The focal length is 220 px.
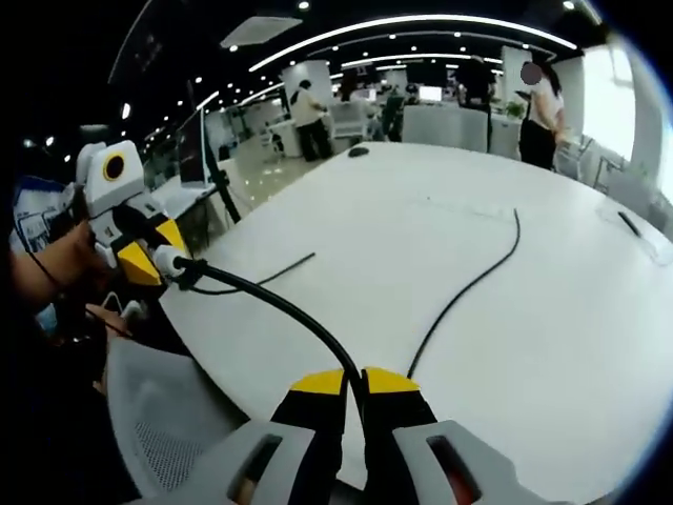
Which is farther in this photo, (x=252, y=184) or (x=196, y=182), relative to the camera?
(x=252, y=184)

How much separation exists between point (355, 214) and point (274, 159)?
4.451 metres

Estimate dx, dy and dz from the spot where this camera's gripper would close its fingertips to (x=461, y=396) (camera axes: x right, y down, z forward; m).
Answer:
(0.135, 0.101, 0.082)

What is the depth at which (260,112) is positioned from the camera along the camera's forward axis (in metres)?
4.622

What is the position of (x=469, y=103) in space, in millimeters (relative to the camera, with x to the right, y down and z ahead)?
(1503, -1918, 1885)

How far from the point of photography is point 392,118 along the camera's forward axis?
220.1cm

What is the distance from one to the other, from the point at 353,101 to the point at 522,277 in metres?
2.919

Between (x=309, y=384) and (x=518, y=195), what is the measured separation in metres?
0.737

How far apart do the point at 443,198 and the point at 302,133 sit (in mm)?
3336

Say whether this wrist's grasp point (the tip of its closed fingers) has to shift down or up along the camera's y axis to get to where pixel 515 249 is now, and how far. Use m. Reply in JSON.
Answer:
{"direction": "up", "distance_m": 0.086}

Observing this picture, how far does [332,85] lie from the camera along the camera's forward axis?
15.027ft

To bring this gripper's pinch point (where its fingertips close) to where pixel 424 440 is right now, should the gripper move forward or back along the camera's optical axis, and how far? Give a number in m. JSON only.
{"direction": "back", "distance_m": 0.081}

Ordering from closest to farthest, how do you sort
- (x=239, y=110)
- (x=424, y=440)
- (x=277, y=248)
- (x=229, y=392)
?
(x=424, y=440)
(x=229, y=392)
(x=277, y=248)
(x=239, y=110)

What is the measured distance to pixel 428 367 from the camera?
24.7 cm

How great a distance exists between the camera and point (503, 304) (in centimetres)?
28.4

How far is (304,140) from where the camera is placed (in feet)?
10.519

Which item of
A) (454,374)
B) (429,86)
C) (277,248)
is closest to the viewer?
(454,374)

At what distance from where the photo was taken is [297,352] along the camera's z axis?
11.63 inches

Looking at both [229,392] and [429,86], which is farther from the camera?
[429,86]

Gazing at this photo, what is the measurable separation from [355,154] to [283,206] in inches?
18.49

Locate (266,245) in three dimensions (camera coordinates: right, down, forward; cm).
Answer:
(-18.9, -3.8, 51.0)

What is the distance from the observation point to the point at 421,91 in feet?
8.370

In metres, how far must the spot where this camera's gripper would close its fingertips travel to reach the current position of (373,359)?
0.164

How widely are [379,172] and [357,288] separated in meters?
0.523

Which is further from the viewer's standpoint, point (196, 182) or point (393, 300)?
point (196, 182)

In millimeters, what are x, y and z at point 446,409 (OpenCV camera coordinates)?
(118, 174, 200)

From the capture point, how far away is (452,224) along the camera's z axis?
0.450m
